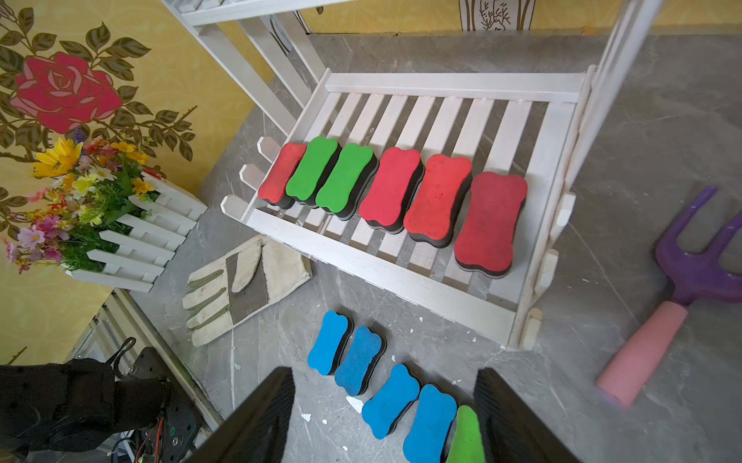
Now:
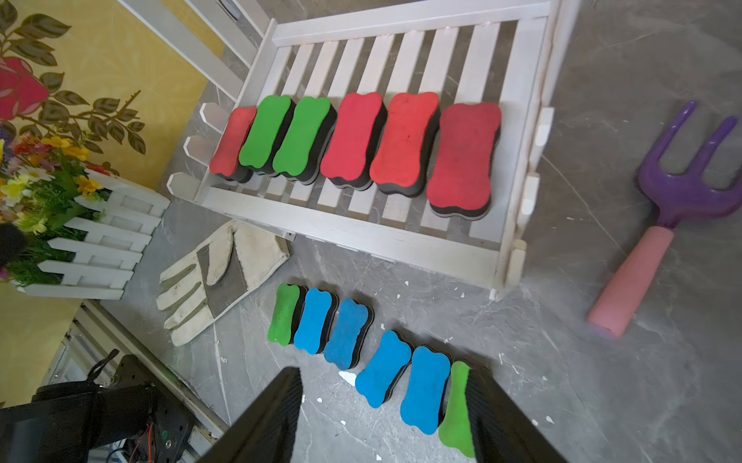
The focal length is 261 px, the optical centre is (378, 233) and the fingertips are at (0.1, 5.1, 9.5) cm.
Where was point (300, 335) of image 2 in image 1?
[313, 355]
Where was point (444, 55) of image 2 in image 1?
[479, 122]
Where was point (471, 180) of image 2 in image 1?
[495, 243]
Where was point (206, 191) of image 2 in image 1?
[251, 212]
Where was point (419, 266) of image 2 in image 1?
[440, 314]
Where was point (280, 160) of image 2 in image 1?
[323, 196]
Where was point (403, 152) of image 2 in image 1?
[436, 208]
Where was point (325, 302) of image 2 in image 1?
[342, 326]
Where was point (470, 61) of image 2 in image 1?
[503, 131]
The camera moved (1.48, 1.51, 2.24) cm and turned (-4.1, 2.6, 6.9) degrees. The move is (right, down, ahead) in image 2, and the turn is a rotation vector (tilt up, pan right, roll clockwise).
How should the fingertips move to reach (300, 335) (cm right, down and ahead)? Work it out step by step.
Same point in image 1: (313, 355)
Lens distortion: small
Corrected for the turn = (313, 355) rotated by (4.1, -2.6, -6.9) degrees = (316, 342)
Parallax in x = 316 - 300 = 16 px
Pixels from centre = 316 - 378 = -62 px
Depth = (focal length * move right - pixels from centre * move ahead) / parallax = (261 * 1.48 - (-62) * 2.24) / 16 = (386.28 - (-138.88)) / 16 = 525.16 / 16 = 32.8 cm
Right of the camera ≈ -9.9 cm
Down from the camera ≈ 12.0 cm
From the fingertips = (right, down, depth) - fingertips = (-9.9, 12.0, 32.8) - (0.1, 5.1, 9.5) = (-10.0, 6.9, 23.3) cm
Between the fingers? no
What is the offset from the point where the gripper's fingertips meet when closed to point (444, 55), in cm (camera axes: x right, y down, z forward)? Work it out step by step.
Same point in image 1: (479, 122)
Lens distortion: small, but non-square pixels can throw off triangulation
Depth ≈ 21.7 cm
Right of the camera ≈ 5.5 cm
Down from the camera ≈ -13.8 cm
From the fingertips = (right, down, depth) - fingertips = (5.5, -13.8, 21.7) - (0.1, 5.1, 9.5) = (5.4, -18.9, 12.2) cm
Between the fingers? no
